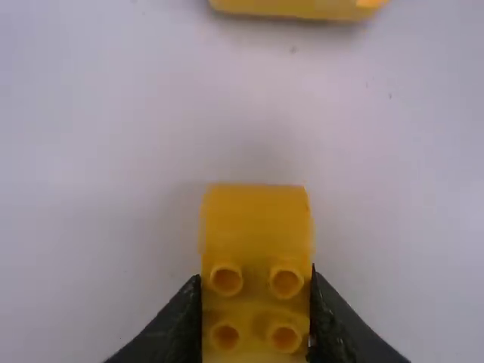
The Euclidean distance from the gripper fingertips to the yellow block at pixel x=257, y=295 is 0.6 in.
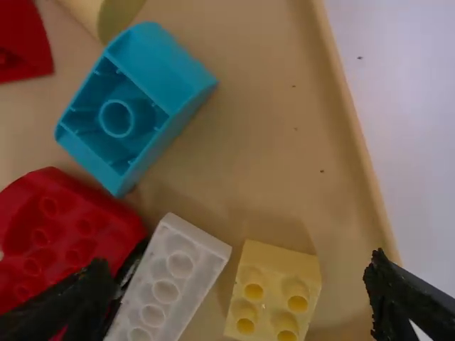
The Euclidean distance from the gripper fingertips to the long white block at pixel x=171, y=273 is 1.4 in.
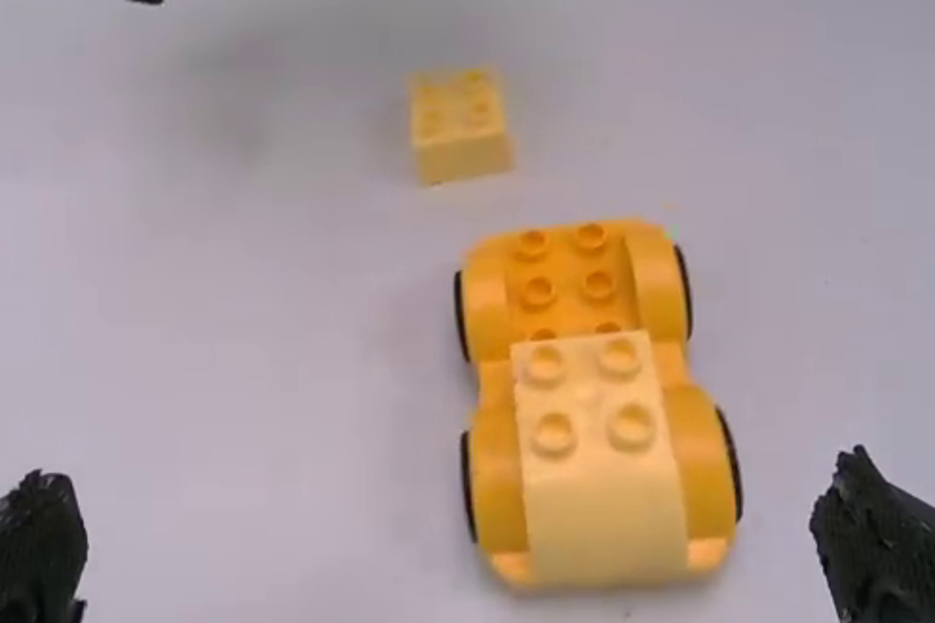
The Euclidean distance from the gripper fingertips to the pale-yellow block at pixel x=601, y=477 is 2.6 in.
